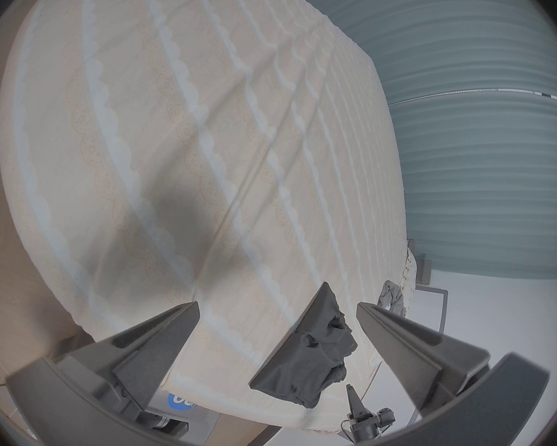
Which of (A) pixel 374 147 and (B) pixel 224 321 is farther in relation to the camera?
(A) pixel 374 147

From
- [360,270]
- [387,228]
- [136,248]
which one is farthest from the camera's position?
[387,228]

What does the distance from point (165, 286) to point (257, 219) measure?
11.2 cm

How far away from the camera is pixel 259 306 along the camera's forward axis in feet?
0.628

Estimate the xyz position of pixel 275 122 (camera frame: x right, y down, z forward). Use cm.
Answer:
(-0.4, -12.5, 19.2)

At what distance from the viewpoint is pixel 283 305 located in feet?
0.722

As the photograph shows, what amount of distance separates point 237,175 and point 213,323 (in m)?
0.153

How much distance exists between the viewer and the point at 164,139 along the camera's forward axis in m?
0.112

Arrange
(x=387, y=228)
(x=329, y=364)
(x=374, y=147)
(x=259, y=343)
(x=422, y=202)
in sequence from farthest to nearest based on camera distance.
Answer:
(x=422, y=202), (x=387, y=228), (x=374, y=147), (x=329, y=364), (x=259, y=343)

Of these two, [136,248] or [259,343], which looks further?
[259,343]

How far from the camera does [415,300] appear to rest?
1.232m

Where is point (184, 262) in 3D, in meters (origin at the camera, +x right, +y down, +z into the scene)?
(-0.080, 0.034, 0.131)

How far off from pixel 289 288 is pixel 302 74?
1.119 feet

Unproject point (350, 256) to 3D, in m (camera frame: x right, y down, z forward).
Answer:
(0.163, 0.076, 0.362)

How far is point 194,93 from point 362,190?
16.10 inches

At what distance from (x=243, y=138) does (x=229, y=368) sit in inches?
10.48

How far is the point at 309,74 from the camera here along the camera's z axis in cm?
24.0

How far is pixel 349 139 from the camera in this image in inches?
13.67

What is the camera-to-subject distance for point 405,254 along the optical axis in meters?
1.195

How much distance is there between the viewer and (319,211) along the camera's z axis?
0.270 metres

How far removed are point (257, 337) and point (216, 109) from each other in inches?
10.40

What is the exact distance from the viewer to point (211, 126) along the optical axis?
13.9 cm

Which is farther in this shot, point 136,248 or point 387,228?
point 387,228
